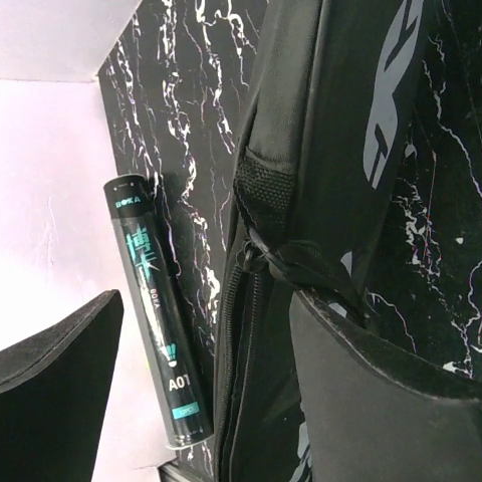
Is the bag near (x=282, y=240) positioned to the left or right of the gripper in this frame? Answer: Right.
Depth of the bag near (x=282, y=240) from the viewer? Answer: Approximately 16.3 cm.
